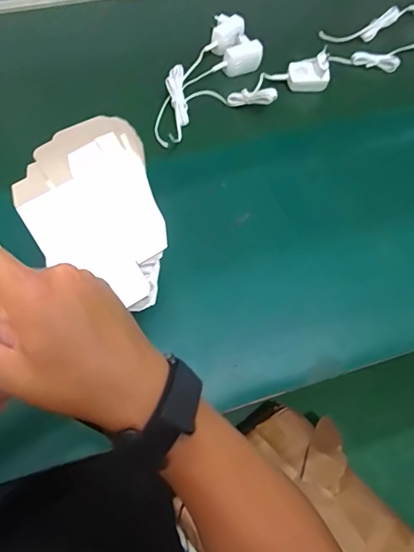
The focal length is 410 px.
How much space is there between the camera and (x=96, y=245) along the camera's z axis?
14.66 inches

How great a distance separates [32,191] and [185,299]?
20.7 cm

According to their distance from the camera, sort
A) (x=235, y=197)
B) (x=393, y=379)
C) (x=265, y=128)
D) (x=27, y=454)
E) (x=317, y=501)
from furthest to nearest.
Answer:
(x=393, y=379) → (x=317, y=501) → (x=265, y=128) → (x=235, y=197) → (x=27, y=454)

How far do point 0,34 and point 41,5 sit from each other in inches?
3.56

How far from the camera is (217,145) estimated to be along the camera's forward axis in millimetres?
607

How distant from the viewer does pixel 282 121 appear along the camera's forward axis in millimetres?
643

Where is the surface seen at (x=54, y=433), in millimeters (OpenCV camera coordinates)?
(-152, 156, 395)

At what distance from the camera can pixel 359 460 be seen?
1.202 m

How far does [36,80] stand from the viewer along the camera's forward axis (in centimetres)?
72.3

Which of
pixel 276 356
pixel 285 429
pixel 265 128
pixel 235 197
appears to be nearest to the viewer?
pixel 276 356

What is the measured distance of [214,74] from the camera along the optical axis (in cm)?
66.3

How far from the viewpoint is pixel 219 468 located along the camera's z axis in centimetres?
25.2

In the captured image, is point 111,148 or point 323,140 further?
point 323,140

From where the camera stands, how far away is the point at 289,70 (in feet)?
2.211

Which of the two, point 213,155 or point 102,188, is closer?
point 102,188

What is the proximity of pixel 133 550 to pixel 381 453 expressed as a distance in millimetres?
915

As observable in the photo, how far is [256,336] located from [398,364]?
3.834 feet

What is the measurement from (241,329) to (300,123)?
355 mm

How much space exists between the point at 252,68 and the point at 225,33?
0.077 meters

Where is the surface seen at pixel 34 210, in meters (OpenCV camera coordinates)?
(-0.164, -0.062, 0.379)

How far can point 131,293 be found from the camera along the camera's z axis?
35.5 centimetres

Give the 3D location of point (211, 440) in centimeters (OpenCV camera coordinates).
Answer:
(0.2, 9.9, 24.6)

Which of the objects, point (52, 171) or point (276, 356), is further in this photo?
point (276, 356)
